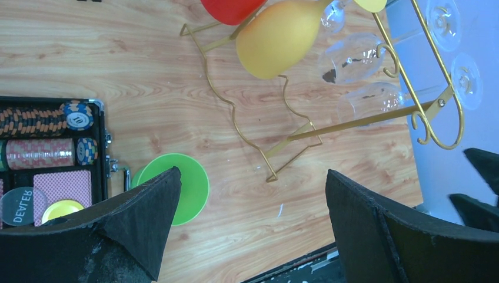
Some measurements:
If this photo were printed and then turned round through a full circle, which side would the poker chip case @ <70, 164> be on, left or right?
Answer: Left.
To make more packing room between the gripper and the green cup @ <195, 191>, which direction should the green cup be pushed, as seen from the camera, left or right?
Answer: Left.
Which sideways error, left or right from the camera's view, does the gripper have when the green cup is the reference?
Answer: Right.
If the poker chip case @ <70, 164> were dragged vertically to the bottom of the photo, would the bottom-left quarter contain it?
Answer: Yes.
